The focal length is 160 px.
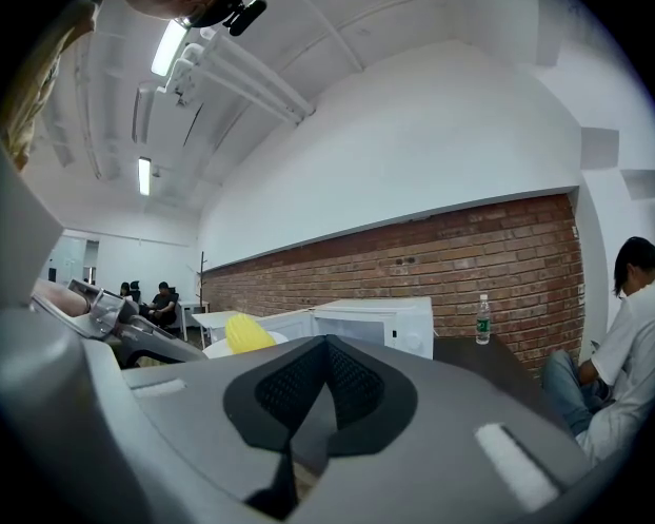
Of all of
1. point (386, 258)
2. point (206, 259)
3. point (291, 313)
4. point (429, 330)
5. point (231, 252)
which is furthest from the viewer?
point (206, 259)

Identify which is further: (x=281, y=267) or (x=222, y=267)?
(x=222, y=267)

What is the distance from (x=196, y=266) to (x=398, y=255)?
14.722 feet

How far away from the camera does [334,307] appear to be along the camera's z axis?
60.8 cm

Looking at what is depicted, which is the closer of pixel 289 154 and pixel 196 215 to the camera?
pixel 289 154

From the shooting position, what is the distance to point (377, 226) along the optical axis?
902 mm

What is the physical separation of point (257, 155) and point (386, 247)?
2099 mm

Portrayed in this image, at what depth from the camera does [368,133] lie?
2.931 feet

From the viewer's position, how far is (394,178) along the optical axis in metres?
0.792

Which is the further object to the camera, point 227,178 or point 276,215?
point 227,178

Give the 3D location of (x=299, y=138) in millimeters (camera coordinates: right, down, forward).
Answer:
(-279, -1215, 1320)

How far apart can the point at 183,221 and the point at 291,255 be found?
12.842ft

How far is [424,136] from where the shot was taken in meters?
0.679

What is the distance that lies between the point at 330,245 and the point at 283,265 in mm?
556

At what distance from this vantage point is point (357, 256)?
3.430ft

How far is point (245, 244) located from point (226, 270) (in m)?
1.031

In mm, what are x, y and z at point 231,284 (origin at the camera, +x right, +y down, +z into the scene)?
(-1482, 345, 2230)

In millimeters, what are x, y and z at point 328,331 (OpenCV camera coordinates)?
(2, 329, 718)

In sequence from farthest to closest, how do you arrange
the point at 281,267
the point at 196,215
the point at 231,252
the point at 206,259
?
1. the point at 196,215
2. the point at 206,259
3. the point at 231,252
4. the point at 281,267

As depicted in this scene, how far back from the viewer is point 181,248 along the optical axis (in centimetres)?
315.2

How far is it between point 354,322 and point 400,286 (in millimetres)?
343

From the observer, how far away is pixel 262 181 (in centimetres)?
162.8

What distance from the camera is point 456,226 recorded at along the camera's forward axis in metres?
0.702
